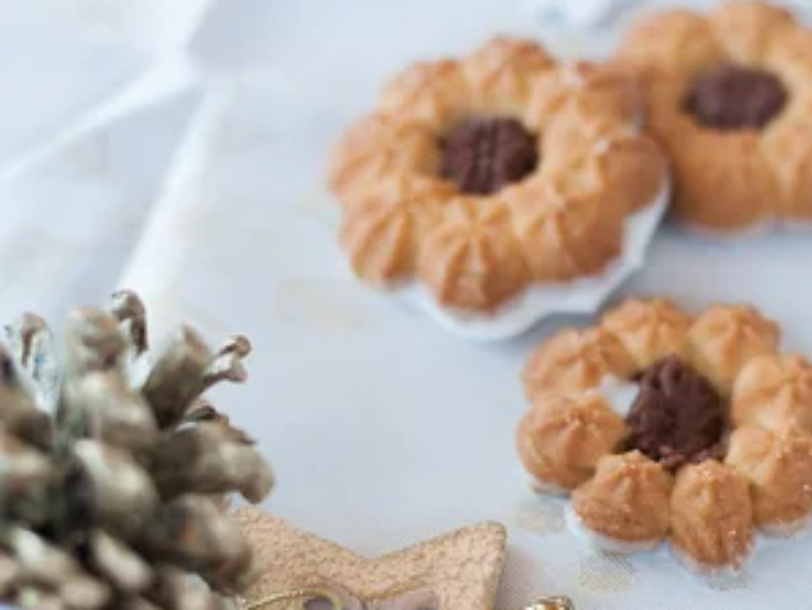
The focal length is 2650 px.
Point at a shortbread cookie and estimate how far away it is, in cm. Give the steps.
Location: (500, 186)
Endpoints: (336, 194), (666, 175)
Size in pixels = √((666 − 336)² + (194 − 175)²) = 331 px
Physical size ≈ 5.9 cm
Distance = focal length × physical size ÷ size in pixels = 2650 × 5.9 ÷ 331 = 47.2 cm
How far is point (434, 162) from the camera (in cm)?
48.3
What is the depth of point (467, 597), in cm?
42.1
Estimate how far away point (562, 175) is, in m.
0.47
